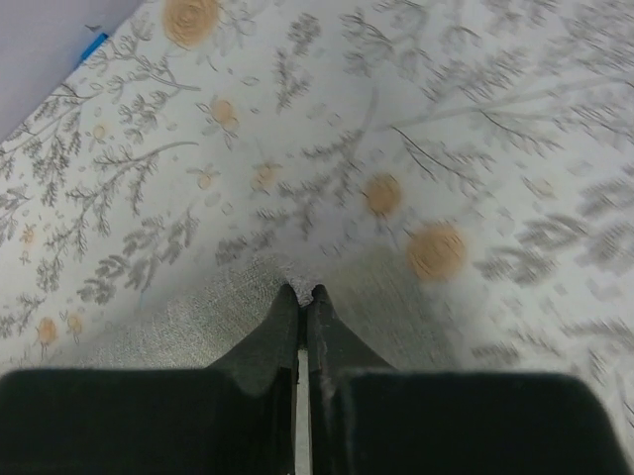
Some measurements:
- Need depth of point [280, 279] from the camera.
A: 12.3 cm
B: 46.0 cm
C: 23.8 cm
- C: 23.8 cm
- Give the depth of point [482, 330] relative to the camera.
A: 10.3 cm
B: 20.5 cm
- B: 20.5 cm
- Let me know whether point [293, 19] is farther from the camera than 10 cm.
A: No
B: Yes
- B: Yes
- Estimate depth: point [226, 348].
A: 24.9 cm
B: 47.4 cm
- A: 24.9 cm
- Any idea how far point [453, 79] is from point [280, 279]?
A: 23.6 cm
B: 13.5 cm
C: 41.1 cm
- B: 13.5 cm
